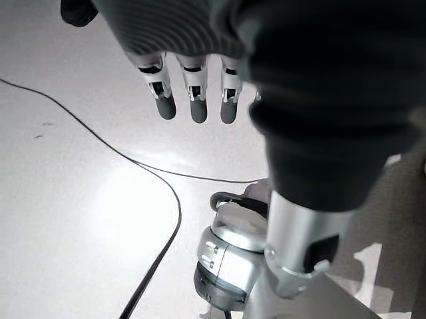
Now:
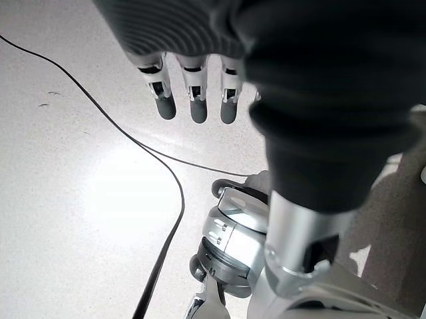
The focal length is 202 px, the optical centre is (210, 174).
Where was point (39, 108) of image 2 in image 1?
[35, 140]
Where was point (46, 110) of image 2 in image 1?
[42, 141]
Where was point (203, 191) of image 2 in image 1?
[201, 205]
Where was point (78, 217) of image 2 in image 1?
[80, 244]
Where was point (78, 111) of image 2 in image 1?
[73, 139]
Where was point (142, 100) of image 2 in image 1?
[133, 121]
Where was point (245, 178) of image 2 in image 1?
[244, 187]
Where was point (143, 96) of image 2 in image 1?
[134, 118]
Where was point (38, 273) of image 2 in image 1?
[45, 304]
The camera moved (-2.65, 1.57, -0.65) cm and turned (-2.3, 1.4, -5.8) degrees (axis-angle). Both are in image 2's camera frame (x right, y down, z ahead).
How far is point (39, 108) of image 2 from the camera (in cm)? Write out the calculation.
In image 1: (35, 140)
Lens distortion: small
With the camera's turn undone = (35, 140) rotated by (2.3, -1.4, 5.8) degrees = (29, 112)
Shift in x = 29 - 39 = -10 px
Pixels from centre = 29 - 210 = -181 px
Depth = (focal length * move right - pixels from centre * move ahead) / shift = (202 * (-2.65) - (-181) * (-0.65)) / (-10) = (-535.3 - 117.65) / (-10) = -652.95 / (-10) = 65.3 cm
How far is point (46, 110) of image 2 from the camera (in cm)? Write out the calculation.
In image 1: (42, 141)
Lens distortion: small
With the camera's turn undone = (42, 141) rotated by (2.3, -1.4, 5.8) degrees = (37, 114)
Shift in x = 37 - 46 = -9 px, too small to triangulate
Estimated depth ≈ 65.4 cm
